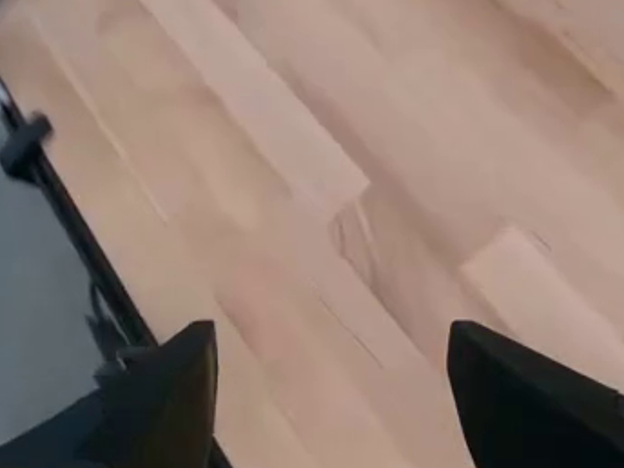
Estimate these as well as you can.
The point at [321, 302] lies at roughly 39.5 cm from the camera.
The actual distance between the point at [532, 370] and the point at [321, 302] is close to 31.4 cm.
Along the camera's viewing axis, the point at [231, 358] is 41.1 cm out.
